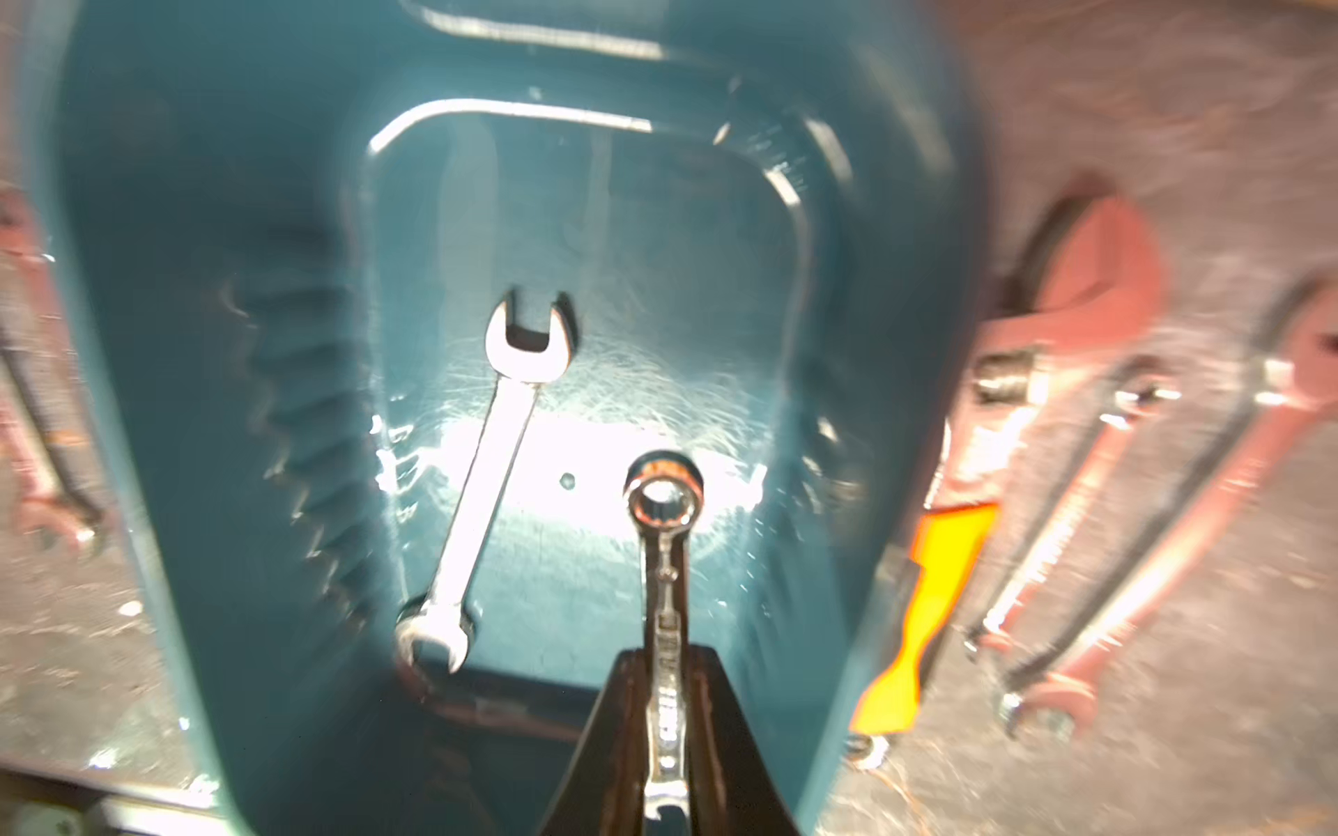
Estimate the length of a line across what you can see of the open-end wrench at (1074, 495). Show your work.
Real span ≈ 11.1 cm
Edge pixels: (970, 653), (1161, 365)
Span in pixels = √((1161 - 970)² + (653 - 365)²) = 346 px
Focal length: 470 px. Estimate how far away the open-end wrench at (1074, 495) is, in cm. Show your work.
Distance from the camera = focal length · real span / span in pixels = 470 · 11.1 / 346 = 15.1 cm
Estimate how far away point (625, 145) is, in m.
0.128
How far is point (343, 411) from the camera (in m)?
0.156
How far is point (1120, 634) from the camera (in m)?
0.173
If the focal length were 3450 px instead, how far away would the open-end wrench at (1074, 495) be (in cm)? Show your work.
Distance from the camera = focal length · real span / span in pixels = 3450 · 11.1 / 346 = 110.7 cm
